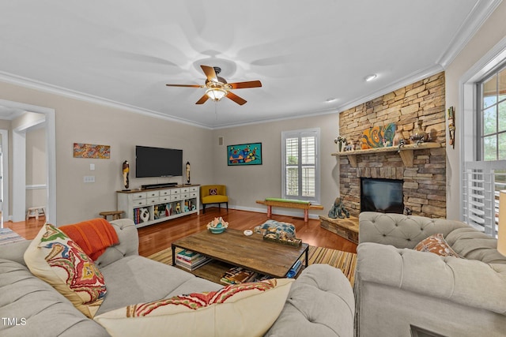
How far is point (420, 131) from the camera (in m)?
2.694
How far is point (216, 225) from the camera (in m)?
2.547
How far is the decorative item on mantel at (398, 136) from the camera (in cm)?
300.0
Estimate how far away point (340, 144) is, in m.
4.141
